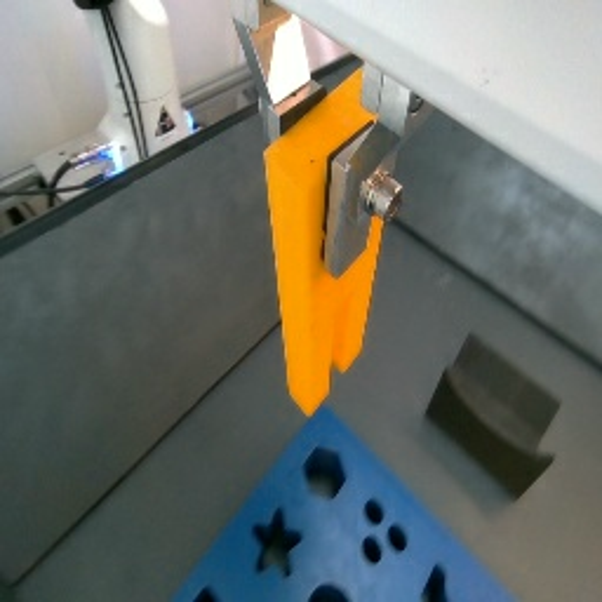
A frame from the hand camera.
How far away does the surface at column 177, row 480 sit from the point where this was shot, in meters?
0.411 m
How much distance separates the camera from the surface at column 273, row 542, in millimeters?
377 mm
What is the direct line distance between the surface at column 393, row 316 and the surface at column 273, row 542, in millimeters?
298 mm
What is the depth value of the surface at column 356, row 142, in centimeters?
11.1 cm
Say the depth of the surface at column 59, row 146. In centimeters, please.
77.1 cm
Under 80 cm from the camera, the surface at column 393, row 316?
yes
